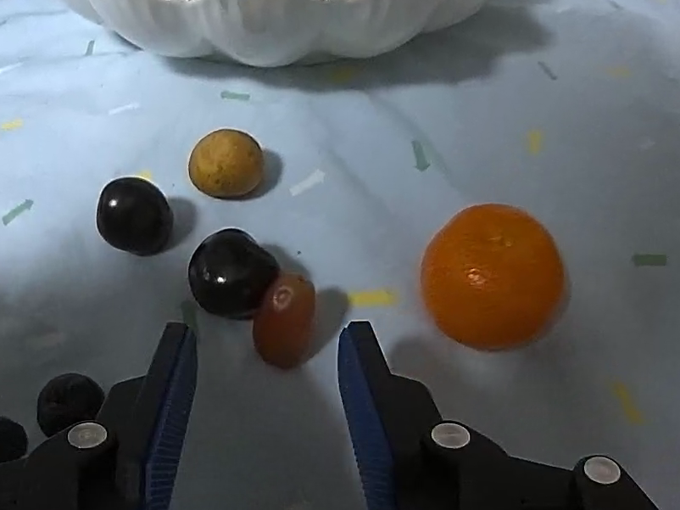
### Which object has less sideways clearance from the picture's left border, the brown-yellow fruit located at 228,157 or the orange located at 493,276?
the brown-yellow fruit

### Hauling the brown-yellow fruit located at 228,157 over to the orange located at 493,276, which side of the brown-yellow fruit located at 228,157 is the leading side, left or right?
right

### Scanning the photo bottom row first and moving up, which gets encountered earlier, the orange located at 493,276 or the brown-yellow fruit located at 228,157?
the orange

